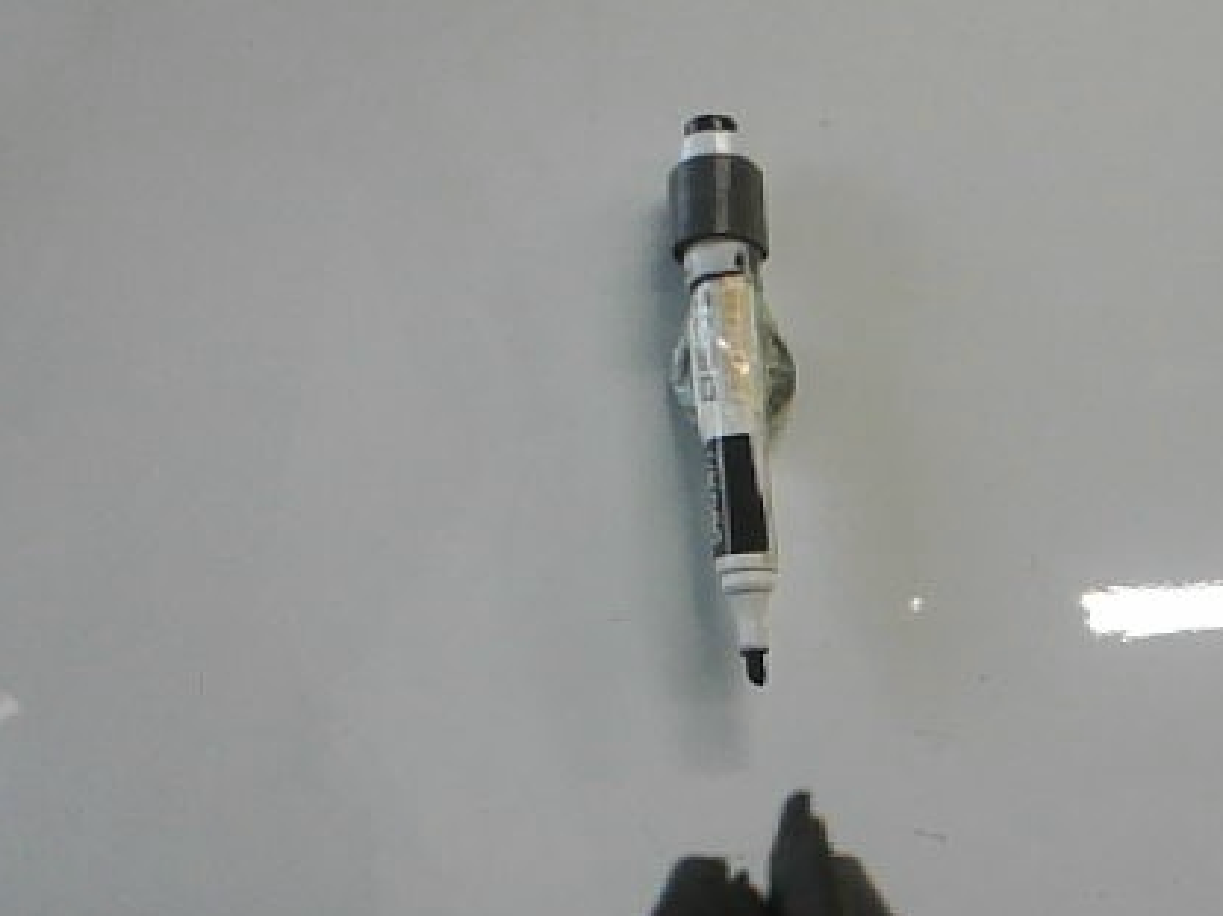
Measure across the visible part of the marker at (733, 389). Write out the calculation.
True size ≈ 12.7 cm
Opposite edges: (729, 118), (738, 645)
Size in pixels = √((738 − 729)² + (645 − 118)²) = 527 px
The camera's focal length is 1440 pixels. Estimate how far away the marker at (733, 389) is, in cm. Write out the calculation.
Distance = focal length × true size ÷ size in pixels = 1440 × 12.7 ÷ 527 = 34.7 cm
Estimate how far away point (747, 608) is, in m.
0.33
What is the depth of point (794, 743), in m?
0.36
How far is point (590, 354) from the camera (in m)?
0.37
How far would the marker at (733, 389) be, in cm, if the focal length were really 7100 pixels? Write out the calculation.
Distance = focal length × true size ÷ size in pixels = 7100 × 12.7 ÷ 527 = 171.1 cm
